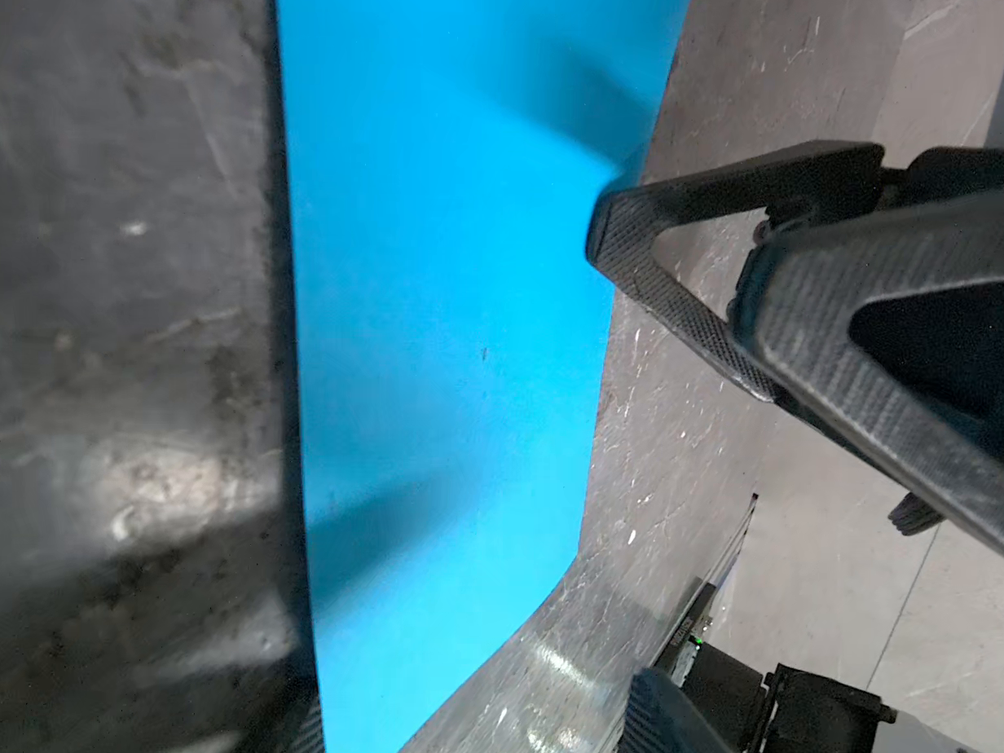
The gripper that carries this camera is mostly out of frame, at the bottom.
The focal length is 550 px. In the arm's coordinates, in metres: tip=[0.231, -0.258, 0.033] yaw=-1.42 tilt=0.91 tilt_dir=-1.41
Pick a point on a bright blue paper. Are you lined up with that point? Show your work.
Bright blue paper: pixel (478, 58)
Going straight down, the gripper lands at: (383, 645)
Gap right in the image ≈ 0.022 m
Gap up in the image ≈ 0.094 m
Image right, in the arm's axes = (cos(yaw), sin(yaw)) = (cos(-1.42), sin(-1.42)) = (0.150, -0.989)
Image up, in the arm's axes = (-sin(yaw), cos(yaw)) = (0.989, 0.150)
Move = gap right × image right + gap up × image up = 0.022 × (0.150, -0.989) + 0.094 × (0.989, 0.150) = (0.096, -0.008) m
Goal = tip + move = (0.231, -0.258) + (0.096, -0.008) = (0.327, -0.266) m
Distance to move = √(0.096² + (-0.008)²) = 0.096 m
Lined up (within 0.02 m)? 0.096 ≥ 0.02, so no
